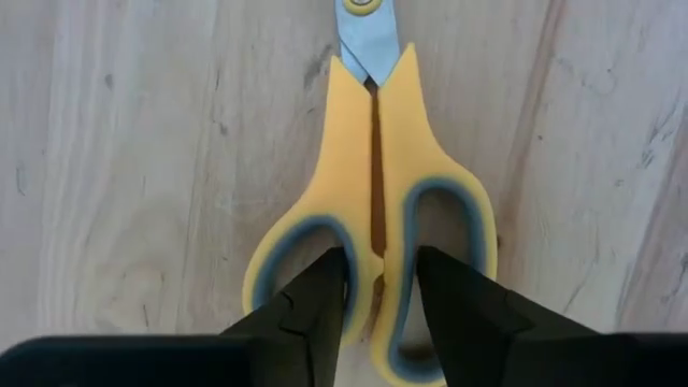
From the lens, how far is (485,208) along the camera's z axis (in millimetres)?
99

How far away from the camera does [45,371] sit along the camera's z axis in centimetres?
3.6

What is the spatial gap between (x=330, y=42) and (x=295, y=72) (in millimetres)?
13

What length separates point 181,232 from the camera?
10.5cm

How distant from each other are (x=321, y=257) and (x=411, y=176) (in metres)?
0.033

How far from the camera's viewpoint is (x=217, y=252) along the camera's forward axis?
0.348ft

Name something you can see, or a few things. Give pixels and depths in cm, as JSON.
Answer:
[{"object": "wood table", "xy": [128, 161], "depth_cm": 10.1}, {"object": "yellow plastic-handled scissors", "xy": [370, 204], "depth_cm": 9.7}]

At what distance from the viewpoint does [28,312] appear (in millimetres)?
110

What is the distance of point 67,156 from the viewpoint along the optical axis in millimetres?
101

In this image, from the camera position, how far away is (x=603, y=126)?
0.323 feet

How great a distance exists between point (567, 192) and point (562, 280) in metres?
0.028

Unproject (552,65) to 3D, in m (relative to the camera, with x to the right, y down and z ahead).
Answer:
(0.057, -0.037, 0.096)

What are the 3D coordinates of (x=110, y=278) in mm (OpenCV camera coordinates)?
(-74, 26, 108)

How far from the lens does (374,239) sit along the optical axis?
100 millimetres

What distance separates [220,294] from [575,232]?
11.1cm
